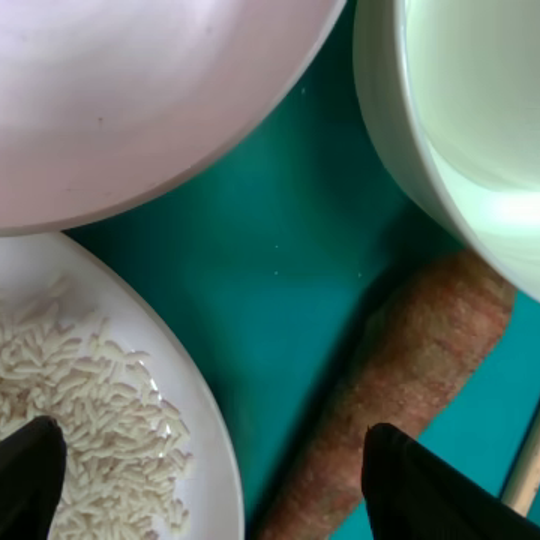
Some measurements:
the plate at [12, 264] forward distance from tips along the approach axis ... 3.4 centimetres
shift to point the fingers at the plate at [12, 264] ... left: 4.8 centimetres, up: 2.2 centimetres
